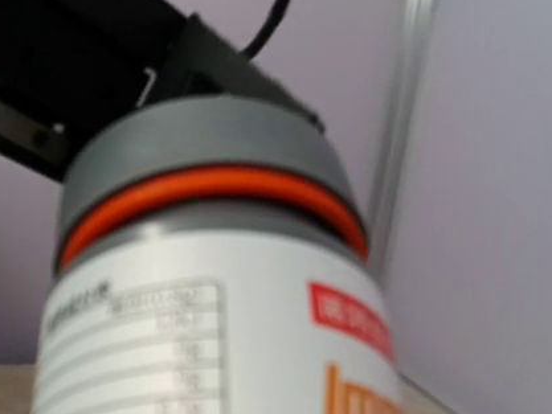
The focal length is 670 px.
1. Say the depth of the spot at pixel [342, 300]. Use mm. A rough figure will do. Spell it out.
eighty-three millimetres
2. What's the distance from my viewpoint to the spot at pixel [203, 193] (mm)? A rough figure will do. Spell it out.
eighty-seven millimetres
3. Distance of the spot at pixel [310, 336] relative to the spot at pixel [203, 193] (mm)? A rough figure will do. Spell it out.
twenty-four millimetres
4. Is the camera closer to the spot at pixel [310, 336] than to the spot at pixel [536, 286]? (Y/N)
Y
